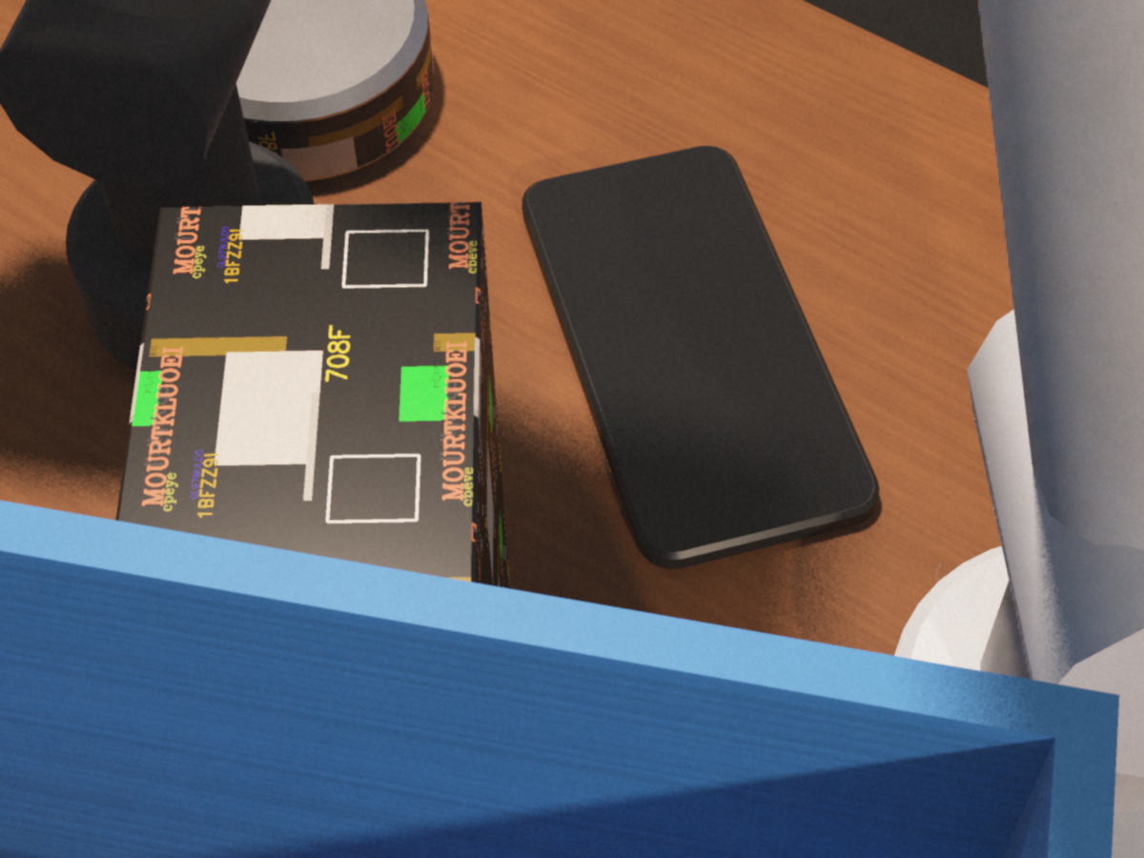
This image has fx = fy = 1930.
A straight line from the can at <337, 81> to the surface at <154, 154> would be 4.3 inches long.
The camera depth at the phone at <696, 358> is 22.0 inches.
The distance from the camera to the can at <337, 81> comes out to 23.1 inches.
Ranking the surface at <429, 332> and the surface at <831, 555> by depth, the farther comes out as the surface at <831, 555>.
